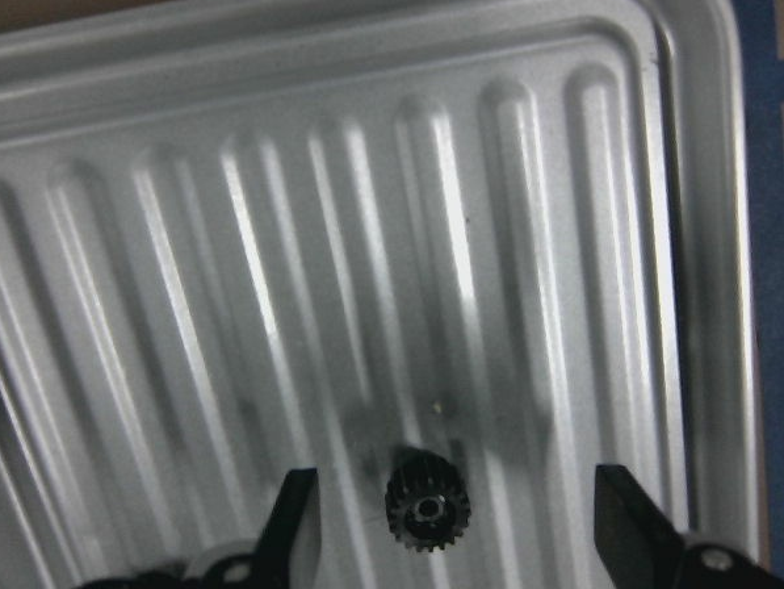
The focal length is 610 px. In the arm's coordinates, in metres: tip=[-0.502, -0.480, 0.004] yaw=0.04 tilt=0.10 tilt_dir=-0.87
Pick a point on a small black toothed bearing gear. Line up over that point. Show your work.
Small black toothed bearing gear: pixel (428, 509)
Where the gripper would land: (454, 493)
Error right in the image ≈ -0.007 m
Error up in the image ≈ -0.004 m
Image right, in the arm's axes = (cos(yaw), sin(yaw)) = (cos(0.04), sin(0.04)) = (0.999, 0.040)
Image up, in the arm's axes = (-sin(yaw), cos(yaw)) = (-0.040, 0.999)
Move = error right × image right + error up × image up = -0.007 × (0.999, 0.040) + (-0.004) × (-0.040, 0.999) = (-0.007, -0.004) m
Goal = tip + move = (-0.502, -0.480) + (-0.007, -0.004) = (-0.509, -0.484) m
Length of the move = √((-0.007)² + (-0.004)²) = 0.008 m
Lined up before moving (within 0.02 m)? 0.008 < 0.02, so yes
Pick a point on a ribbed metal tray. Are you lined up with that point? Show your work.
Ribbed metal tray: pixel (330, 221)
Where the gripper would land: (454, 493)
Error right in the image ≈ -0.030 m
Error up in the image ≈ 0.072 m
Image right, in the arm's axes = (cos(yaw), sin(yaw)) = (cos(0.04), sin(0.04)) = (0.999, 0.040)
Image up, in the arm's axes = (-sin(yaw), cos(yaw)) = (-0.040, 0.999)
Move = error right × image right + error up × image up = -0.030 × (0.999, 0.040) + 0.072 × (-0.040, 0.999) = (-0.033, 0.071) m
Goal = tip + move = (-0.502, -0.480) + (-0.033, 0.071) = (-0.535, -0.409) m
Length of the move = √((-0.033)² + 0.071²) = 0.078 m
Lined up (within 0.02 m)? 0.078 ≥ 0.02, so no
